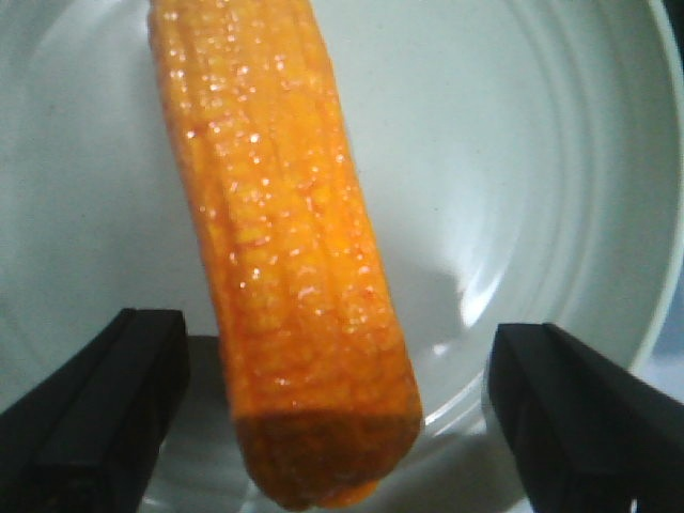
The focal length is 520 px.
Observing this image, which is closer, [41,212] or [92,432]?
[92,432]

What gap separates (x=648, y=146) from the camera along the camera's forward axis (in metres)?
0.134

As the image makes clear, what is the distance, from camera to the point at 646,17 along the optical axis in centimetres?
12.8

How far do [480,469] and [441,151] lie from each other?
0.085 meters

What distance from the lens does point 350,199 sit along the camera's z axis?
108 millimetres

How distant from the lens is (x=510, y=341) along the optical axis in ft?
0.327

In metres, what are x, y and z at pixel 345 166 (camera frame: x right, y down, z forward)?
(0.001, -0.014, 0.109)

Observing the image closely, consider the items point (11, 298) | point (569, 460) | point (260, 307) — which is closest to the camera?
point (569, 460)

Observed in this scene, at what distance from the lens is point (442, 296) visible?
0.148 meters

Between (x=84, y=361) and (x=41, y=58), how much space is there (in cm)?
8.4

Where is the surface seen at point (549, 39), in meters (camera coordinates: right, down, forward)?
(0.056, -0.053, 0.144)

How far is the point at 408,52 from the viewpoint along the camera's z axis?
145 mm

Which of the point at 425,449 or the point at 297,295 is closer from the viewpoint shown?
the point at 297,295

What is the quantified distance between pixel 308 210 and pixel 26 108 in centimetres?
8.1

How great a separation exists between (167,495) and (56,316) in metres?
0.053

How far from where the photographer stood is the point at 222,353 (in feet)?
0.345

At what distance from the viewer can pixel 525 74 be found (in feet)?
0.481

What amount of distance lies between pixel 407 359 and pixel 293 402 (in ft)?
0.085

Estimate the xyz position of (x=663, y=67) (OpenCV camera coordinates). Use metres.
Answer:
(0.078, -0.040, 0.129)

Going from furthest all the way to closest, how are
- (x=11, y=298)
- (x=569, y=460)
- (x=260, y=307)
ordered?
(x=11, y=298), (x=260, y=307), (x=569, y=460)

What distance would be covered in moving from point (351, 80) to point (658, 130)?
7.9 cm

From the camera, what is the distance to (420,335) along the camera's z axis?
148 millimetres
